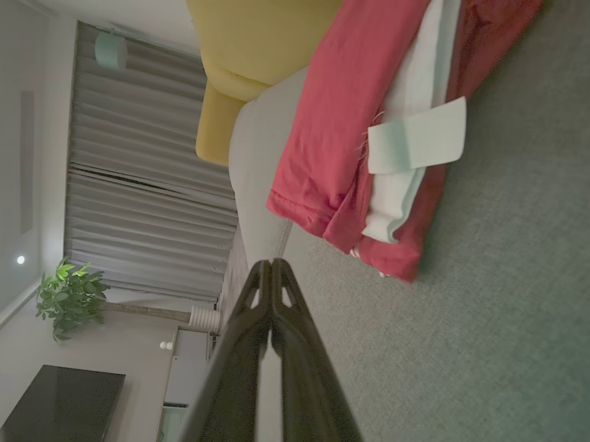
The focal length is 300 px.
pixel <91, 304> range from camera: 298.8 centimeters
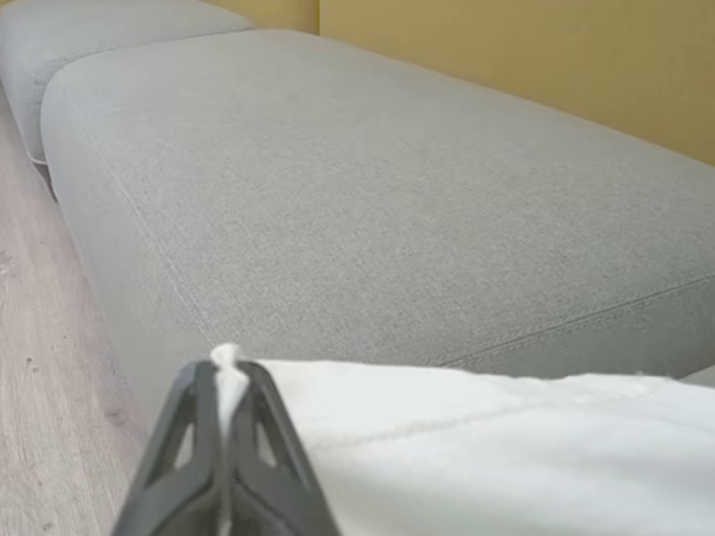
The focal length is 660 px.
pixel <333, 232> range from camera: 54.1 centimeters
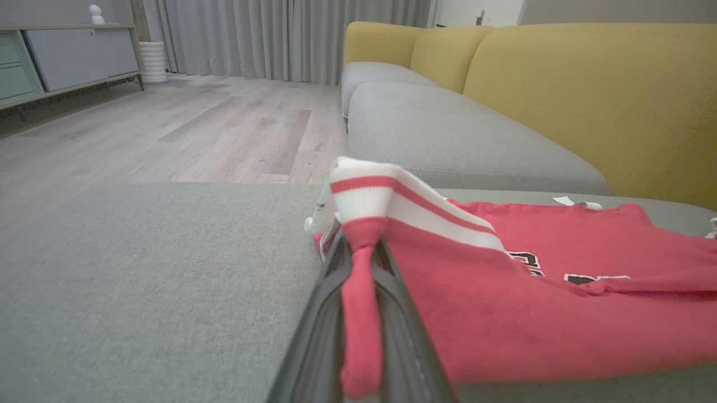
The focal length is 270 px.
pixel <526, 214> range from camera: 32.7 centimeters
